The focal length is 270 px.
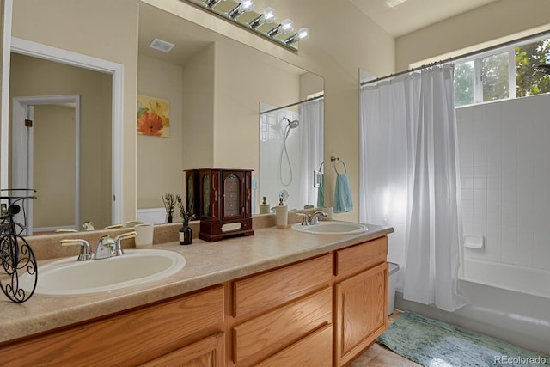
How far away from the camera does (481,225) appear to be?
272cm

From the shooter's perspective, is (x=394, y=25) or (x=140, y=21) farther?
(x=394, y=25)

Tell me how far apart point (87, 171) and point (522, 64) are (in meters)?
3.59

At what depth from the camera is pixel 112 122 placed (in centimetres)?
122

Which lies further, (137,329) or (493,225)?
(493,225)

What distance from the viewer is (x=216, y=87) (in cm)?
156

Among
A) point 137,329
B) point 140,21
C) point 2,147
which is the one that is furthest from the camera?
point 140,21

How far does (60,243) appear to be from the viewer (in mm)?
1062

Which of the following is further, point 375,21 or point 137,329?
point 375,21

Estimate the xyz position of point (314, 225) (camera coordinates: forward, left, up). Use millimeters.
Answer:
(1883, -275, -289)

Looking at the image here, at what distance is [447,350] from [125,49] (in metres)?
2.60

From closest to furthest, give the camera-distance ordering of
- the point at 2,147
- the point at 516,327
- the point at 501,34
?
1. the point at 2,147
2. the point at 516,327
3. the point at 501,34

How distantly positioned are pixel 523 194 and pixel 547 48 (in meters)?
1.35

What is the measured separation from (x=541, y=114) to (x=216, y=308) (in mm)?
3105

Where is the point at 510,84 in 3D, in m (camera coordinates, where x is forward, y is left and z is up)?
(2.62, -2.24, 0.94)

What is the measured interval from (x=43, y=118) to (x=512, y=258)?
11.7 feet

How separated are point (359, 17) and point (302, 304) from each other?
2625 mm

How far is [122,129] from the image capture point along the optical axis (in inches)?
49.3

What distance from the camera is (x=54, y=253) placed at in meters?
1.05

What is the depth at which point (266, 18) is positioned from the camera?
1779 millimetres

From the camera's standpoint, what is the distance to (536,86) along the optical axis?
2.50 metres

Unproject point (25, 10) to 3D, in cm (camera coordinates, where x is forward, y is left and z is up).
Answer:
(103, 94, 65)

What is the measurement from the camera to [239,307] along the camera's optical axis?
3.21 feet
